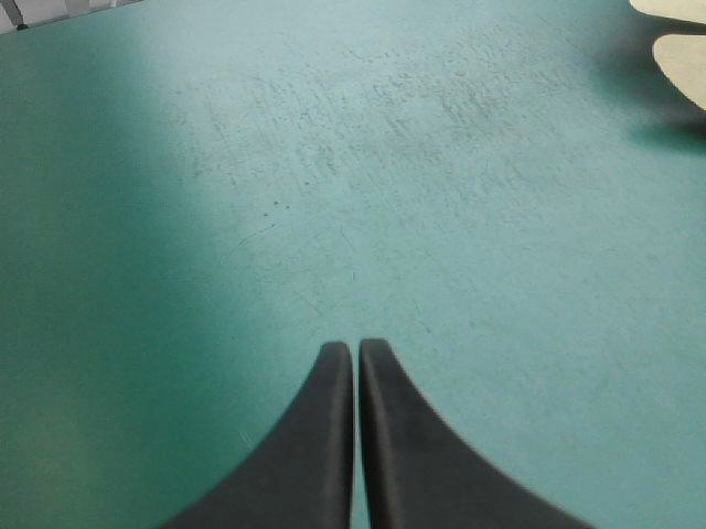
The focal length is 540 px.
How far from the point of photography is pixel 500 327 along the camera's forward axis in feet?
1.053

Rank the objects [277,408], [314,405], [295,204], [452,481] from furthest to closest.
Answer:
[295,204] → [277,408] → [314,405] → [452,481]

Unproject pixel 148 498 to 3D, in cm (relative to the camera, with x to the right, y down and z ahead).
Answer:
(-10.0, 13.1, 27.5)

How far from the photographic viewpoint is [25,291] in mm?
376

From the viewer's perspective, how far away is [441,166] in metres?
0.423

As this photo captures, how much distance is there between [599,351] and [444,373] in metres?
0.087

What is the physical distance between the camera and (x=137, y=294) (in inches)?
14.33

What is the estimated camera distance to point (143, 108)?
51.8cm

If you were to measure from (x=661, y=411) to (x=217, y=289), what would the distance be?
0.263 m

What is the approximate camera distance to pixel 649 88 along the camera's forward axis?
1.530 feet

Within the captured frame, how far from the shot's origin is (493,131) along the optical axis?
1.463 ft

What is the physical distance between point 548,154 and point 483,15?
0.234 m

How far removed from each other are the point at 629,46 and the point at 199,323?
457 millimetres

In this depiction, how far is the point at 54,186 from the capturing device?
45.0 centimetres

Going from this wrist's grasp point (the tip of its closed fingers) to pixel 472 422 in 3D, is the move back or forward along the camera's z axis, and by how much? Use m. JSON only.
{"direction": "forward", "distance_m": 0.164}

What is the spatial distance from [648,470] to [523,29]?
1.429 ft

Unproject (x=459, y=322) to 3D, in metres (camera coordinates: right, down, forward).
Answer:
(0.066, 0.051, 0.326)

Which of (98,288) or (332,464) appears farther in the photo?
(98,288)

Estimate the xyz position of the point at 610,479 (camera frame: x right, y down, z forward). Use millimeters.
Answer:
(123, 115, 260)

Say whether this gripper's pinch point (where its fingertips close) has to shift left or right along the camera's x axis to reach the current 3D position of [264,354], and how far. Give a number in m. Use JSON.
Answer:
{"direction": "left", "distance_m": 0.052}

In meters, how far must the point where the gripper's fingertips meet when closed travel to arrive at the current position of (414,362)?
0.198

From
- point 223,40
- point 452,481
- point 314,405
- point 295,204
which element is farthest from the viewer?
point 223,40

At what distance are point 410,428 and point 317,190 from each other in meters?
0.345

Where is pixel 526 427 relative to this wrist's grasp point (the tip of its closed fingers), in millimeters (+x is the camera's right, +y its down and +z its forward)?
(89, 65, 160)

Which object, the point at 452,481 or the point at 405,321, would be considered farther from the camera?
the point at 405,321

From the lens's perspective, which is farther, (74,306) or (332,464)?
(74,306)

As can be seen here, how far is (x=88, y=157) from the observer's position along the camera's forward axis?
1.555ft
